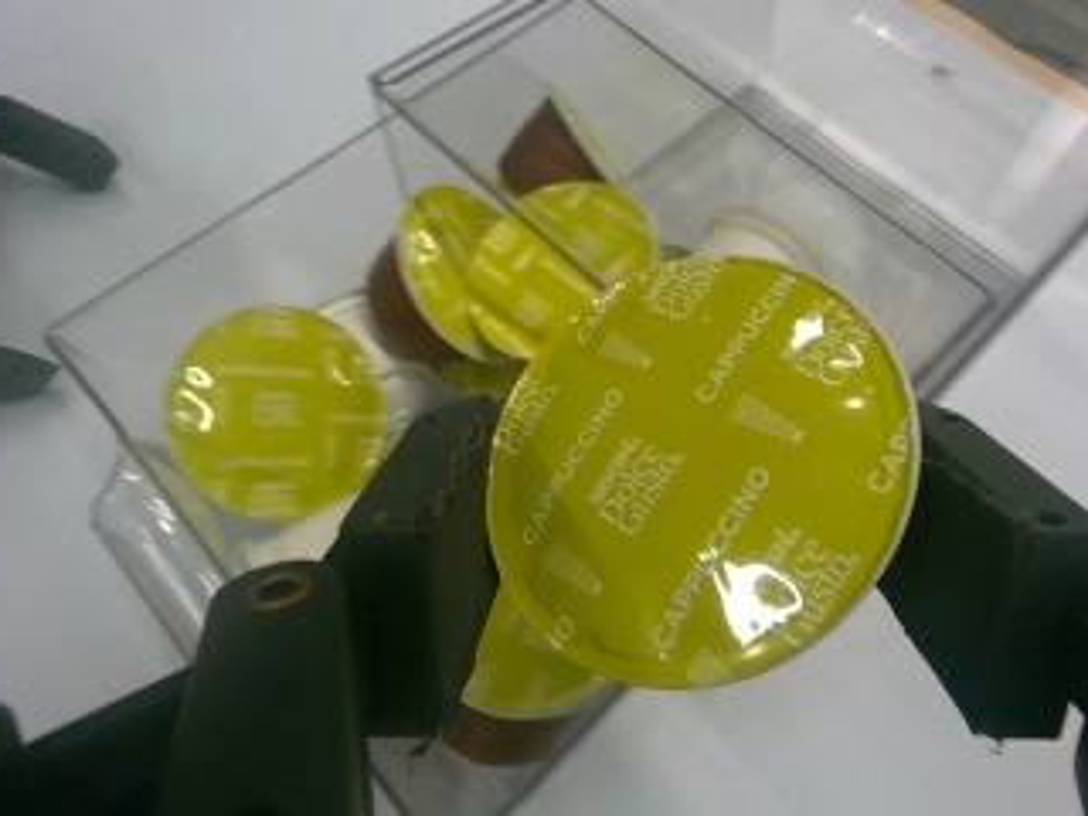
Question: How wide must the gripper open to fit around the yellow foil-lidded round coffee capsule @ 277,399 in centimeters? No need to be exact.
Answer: 5cm

